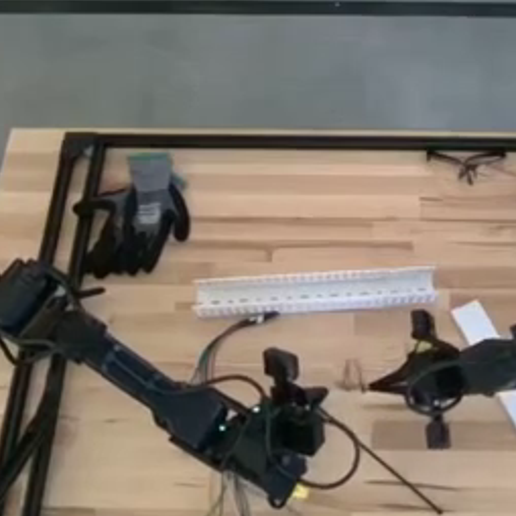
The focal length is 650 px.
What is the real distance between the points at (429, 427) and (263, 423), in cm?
21.4
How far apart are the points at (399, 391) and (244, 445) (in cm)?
22.0
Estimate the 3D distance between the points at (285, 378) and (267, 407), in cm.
4.6
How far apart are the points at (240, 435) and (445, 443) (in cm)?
25.6
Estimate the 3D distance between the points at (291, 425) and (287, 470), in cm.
7.4
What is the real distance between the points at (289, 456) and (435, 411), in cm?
20.4
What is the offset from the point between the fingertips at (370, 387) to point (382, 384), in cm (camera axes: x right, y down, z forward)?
1.6, -0.4, -0.7
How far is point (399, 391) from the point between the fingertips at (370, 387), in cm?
4.7
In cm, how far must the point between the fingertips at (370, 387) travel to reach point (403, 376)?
5.4
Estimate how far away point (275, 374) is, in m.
0.874
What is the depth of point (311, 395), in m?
0.920
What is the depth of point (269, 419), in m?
0.840
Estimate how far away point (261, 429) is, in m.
0.838
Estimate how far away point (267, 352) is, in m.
0.882
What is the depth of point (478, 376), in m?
0.745
